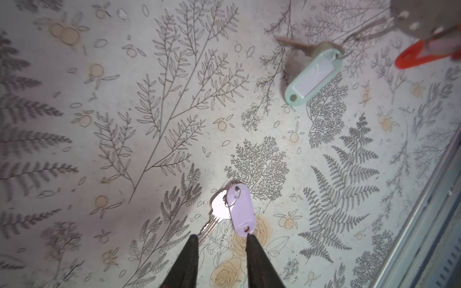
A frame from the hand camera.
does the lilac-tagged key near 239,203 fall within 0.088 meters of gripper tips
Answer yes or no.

yes

